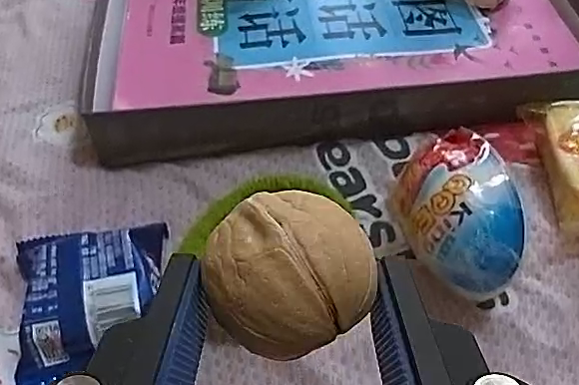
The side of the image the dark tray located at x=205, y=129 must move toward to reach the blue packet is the left.
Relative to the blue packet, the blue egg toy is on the right in the image.
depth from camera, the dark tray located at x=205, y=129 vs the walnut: farther
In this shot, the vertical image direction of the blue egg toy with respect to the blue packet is up.
